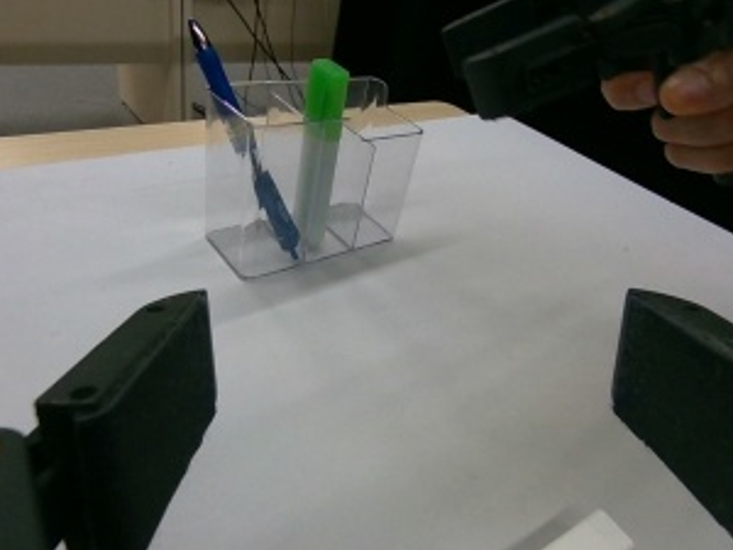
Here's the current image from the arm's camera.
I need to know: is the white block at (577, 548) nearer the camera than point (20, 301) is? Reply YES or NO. YES
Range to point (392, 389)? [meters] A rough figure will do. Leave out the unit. 0.28
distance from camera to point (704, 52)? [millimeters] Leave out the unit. 163
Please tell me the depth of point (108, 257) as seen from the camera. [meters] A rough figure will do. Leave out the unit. 0.32
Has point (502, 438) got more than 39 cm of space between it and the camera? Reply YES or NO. NO
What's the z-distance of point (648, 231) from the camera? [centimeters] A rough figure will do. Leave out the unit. 50
